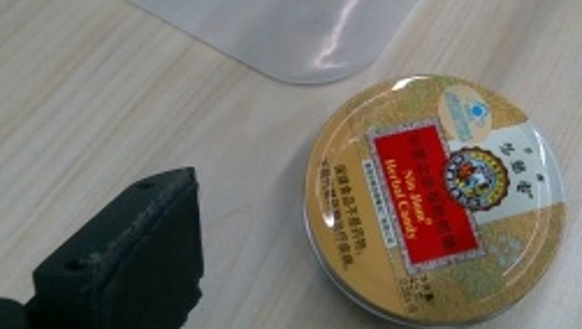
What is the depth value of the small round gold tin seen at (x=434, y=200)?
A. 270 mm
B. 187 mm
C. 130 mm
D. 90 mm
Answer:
C.
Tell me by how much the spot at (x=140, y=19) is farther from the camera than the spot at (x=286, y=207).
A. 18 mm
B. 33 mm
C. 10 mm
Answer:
B.
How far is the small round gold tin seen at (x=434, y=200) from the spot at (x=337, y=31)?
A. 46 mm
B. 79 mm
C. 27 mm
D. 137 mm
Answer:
B.
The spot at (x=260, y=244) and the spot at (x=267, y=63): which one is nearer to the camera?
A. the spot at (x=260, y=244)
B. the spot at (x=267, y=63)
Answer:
A.
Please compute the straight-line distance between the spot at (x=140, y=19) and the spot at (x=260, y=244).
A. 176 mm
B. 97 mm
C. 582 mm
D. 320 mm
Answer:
B.
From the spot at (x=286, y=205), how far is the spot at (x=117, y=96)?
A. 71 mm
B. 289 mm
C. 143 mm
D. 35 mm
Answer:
A.
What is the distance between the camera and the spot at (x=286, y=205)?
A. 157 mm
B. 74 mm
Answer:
A.
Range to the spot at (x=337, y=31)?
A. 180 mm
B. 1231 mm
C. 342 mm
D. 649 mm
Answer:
A.
